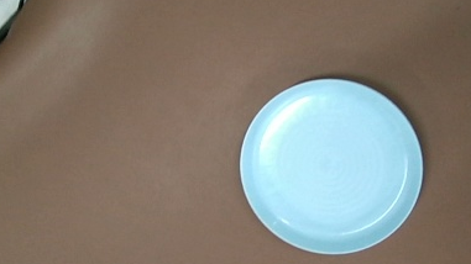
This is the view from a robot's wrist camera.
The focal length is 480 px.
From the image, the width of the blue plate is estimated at 18 centimetres.
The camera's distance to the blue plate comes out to 50 centimetres.
